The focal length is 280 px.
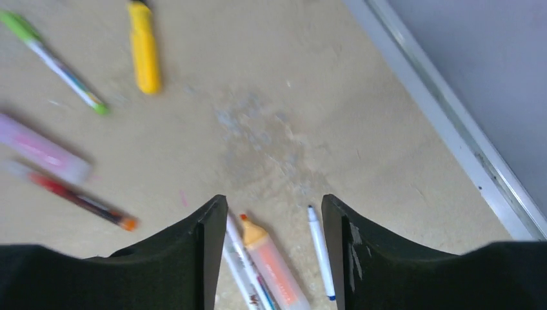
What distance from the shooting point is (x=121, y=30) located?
0.890ft

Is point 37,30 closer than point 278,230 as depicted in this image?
No

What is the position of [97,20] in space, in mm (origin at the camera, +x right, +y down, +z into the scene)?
(-179, -137, 273)

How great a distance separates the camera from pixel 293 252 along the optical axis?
9.95 inches

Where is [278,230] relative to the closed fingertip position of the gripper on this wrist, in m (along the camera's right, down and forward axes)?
(0.002, 0.038, 0.106)

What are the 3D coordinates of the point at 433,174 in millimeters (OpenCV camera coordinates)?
(139, 14, 251)

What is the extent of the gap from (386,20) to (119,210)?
314mm

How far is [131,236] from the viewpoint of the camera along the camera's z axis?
0.261m

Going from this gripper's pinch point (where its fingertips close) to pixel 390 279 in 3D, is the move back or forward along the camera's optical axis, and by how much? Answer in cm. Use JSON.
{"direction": "back", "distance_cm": 8.5}

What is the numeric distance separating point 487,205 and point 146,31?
0.346m

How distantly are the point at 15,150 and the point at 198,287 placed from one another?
11.52 inches

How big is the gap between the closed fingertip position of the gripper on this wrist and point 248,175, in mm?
114

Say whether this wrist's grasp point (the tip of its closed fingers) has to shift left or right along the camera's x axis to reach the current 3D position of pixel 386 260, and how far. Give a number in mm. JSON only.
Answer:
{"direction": "right", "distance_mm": 28}

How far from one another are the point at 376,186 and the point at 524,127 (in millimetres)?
134

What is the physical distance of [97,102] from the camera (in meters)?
0.265

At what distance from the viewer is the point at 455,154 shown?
252mm

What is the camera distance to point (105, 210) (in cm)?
25.8

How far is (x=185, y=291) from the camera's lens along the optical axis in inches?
3.28

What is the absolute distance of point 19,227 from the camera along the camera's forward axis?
26.7cm

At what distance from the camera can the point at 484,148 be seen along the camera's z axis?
263 mm

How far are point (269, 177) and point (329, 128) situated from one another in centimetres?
7.1

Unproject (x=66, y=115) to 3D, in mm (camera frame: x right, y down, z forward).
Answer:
(-207, -43, 270)

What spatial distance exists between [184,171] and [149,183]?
3.6cm

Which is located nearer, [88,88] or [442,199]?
[442,199]

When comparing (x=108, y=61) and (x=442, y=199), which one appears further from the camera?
(x=108, y=61)
